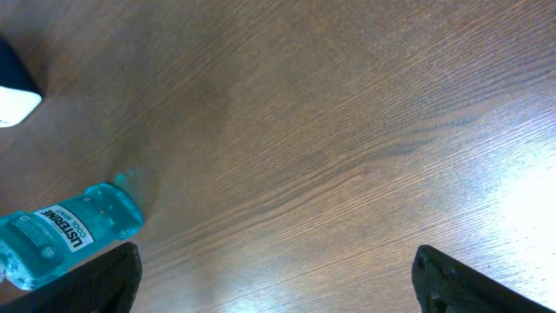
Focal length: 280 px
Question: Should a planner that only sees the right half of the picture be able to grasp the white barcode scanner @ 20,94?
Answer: no

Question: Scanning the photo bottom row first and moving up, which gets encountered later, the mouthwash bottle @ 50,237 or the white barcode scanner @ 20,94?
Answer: the white barcode scanner

